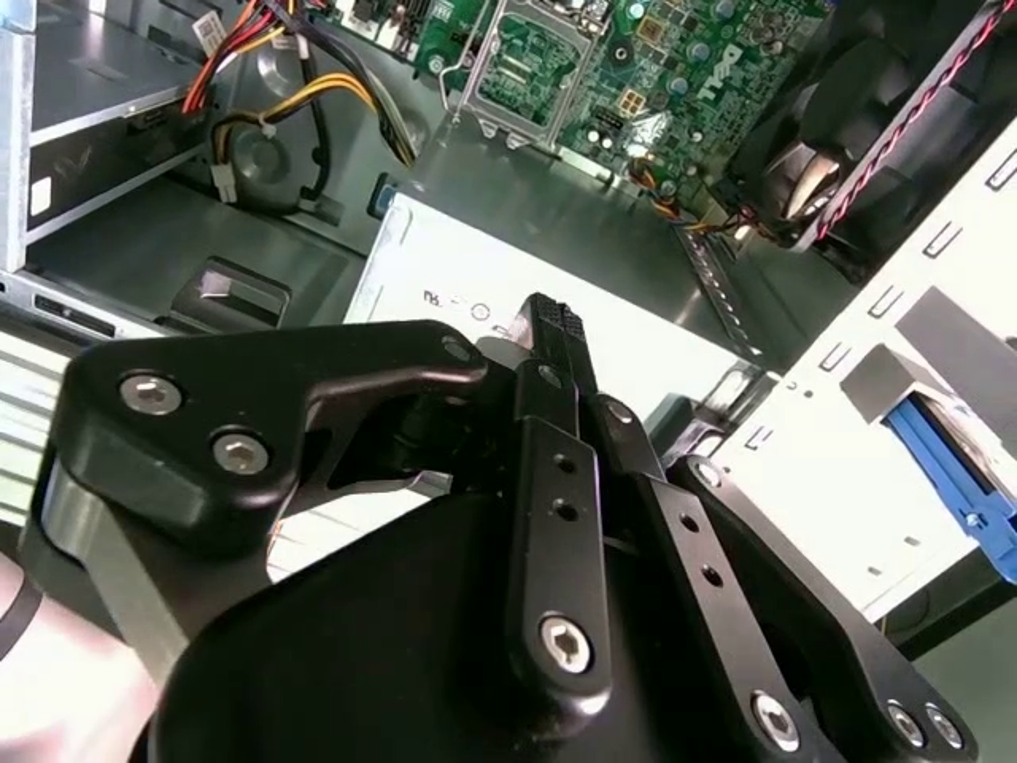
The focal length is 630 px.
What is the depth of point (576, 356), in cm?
14.4
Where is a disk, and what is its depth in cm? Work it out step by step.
Location: (954, 471)
Edge pixels: (945, 504), (982, 473)
Span in pixels = sqrt((982 - 945)**2 + (504 - 473)**2) = 48 px
Physical span ~ 2.3 cm
Distance = focal length * physical span / span in pixels = 630 * 2.3 / 48 = 30.2 cm
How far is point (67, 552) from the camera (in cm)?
7.5
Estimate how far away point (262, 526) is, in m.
0.070
